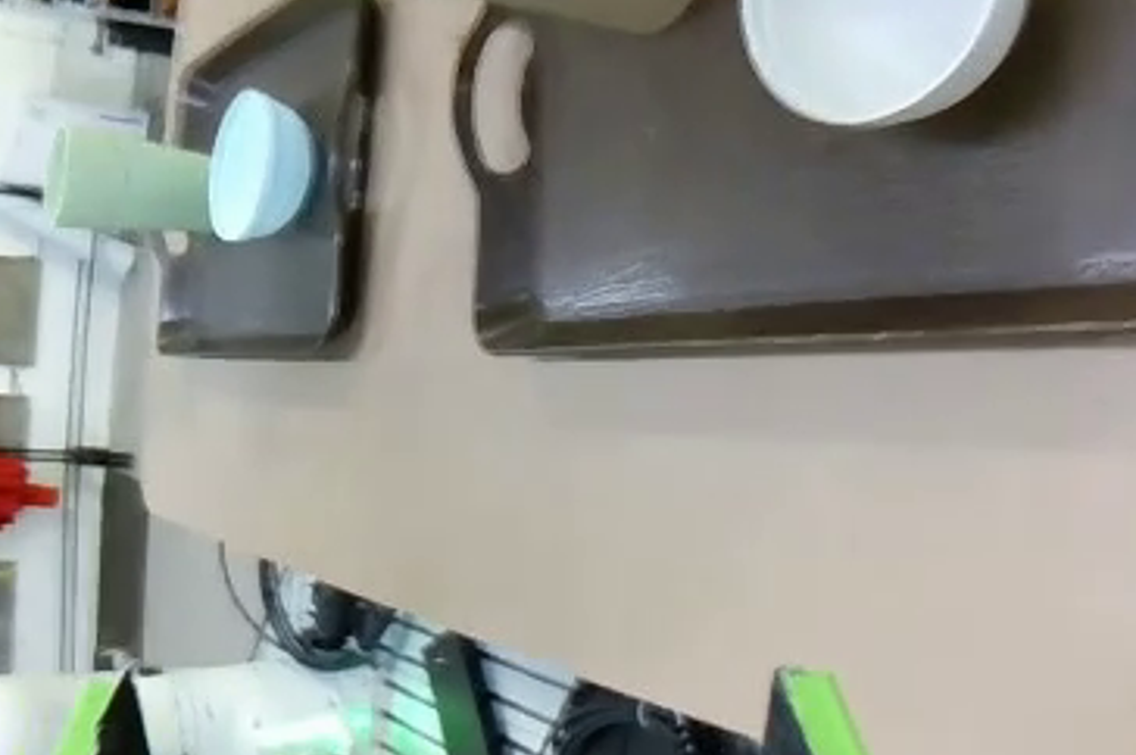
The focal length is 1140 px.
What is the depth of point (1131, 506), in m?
0.315
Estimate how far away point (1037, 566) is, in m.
0.344
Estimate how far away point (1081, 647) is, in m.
0.326
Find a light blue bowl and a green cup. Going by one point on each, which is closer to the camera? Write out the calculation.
Light blue bowl: at (260, 157), depth ≈ 79.6 cm
Green cup: at (107, 179), depth ≈ 88.8 cm
Compare the depths: 79.6 < 88.8
Closer to the camera: light blue bowl
